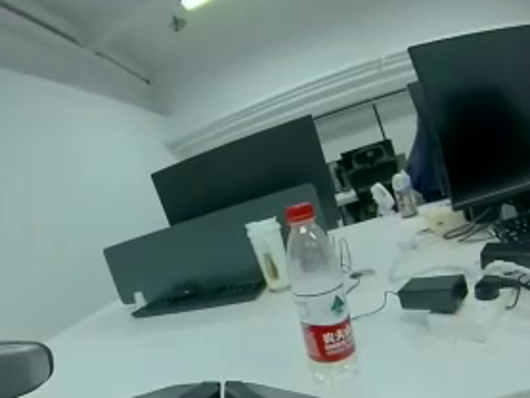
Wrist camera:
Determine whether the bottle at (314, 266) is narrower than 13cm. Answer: yes
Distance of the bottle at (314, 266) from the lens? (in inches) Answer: 12.6
